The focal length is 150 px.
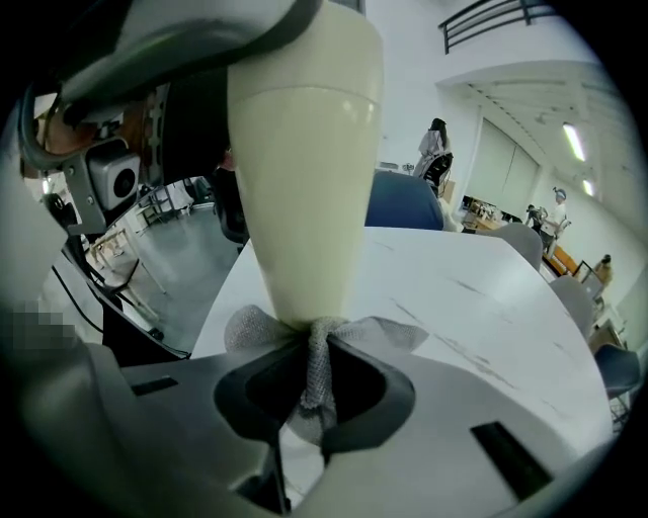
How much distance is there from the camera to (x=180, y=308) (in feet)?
3.090

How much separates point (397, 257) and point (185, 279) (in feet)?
5.623

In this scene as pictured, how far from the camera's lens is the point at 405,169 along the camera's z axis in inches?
68.71

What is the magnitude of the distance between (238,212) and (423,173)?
75.98 inches

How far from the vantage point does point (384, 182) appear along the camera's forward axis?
24.59 inches

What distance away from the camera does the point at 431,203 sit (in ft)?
1.961

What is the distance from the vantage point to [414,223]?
64.3 cm

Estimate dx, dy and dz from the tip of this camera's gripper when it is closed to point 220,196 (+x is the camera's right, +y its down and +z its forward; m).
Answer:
(-0.557, -0.421, 0.624)

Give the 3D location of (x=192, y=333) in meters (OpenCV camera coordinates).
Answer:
(-0.889, 0.498, 0.821)

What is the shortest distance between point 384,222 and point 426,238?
432 millimetres

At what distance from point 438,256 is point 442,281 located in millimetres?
61

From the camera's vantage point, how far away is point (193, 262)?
1371 millimetres

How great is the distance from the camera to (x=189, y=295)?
3.458ft

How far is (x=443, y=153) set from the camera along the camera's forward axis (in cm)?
120.0

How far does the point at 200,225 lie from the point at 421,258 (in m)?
2.766

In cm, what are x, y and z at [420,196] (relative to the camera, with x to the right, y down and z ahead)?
(47.1, -30.7, 60.9)

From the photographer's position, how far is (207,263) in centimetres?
136.5

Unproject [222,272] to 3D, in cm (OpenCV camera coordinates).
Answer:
(-91.1, 9.9, 127.5)

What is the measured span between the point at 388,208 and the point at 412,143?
2.377 meters
